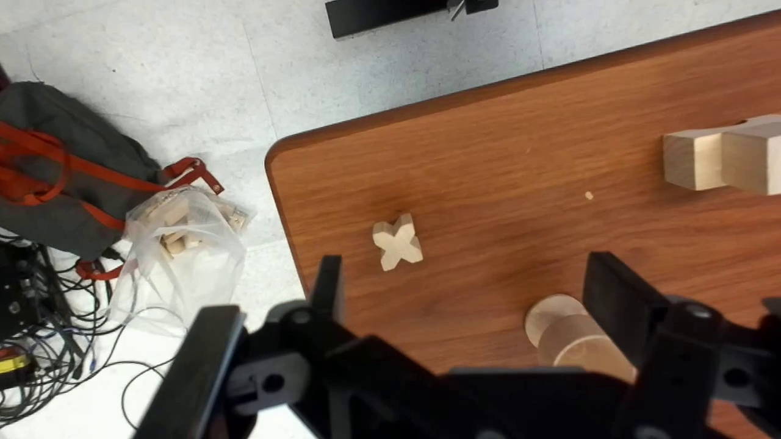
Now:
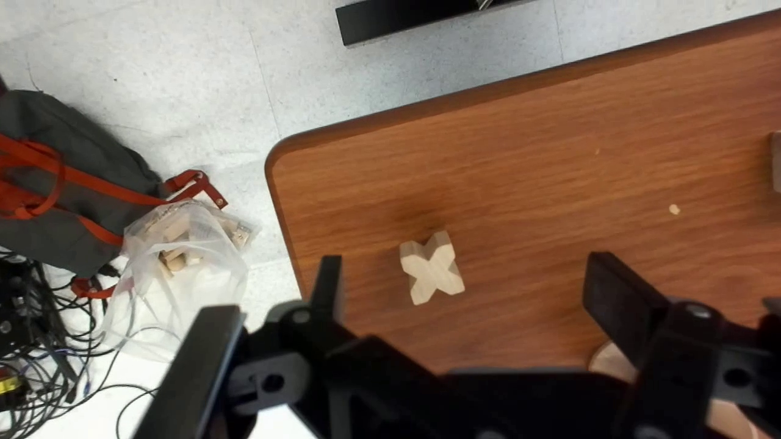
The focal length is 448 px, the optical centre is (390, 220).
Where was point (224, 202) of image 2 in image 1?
[221, 188]
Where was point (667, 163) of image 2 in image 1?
[583, 159]
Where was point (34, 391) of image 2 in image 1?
[42, 368]
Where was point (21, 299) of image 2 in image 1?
[27, 281]
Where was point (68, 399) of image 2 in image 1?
[75, 375]
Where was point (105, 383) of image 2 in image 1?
[110, 359]
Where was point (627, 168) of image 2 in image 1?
[551, 163]
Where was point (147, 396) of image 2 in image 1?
[151, 373]
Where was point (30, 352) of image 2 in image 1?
[38, 332]
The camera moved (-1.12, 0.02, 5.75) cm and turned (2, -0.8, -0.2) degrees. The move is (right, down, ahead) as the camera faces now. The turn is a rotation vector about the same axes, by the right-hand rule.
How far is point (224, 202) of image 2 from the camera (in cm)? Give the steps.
Same point in image 1: (221, 188)
Lens distortion: small
Without the rotation = (221, 188) rotated by (-2, 0.8, 0.2) degrees = (229, 203)
Shift in x = 229 − 224 = 5 px, too small to triangulate
Estimated depth ≈ 100.6 cm
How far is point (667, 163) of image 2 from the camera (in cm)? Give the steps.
Same point in image 1: (583, 159)
Lens distortion: small
Without the rotation = (583, 159) rotated by (-2, 0.8, 0.2) degrees = (590, 175)
Shift in x = 590 − 667 = -77 px
Pixels from centre = 590 − 390 = 200 px
Depth = (focal length × move right − pixels from centre × move ahead) / shift = (448 × (-1.12) − 200 × 5.75) / (-77) = (-501.76 − 1150) / (-77) = -1651.76 / (-77) = 21.5 cm
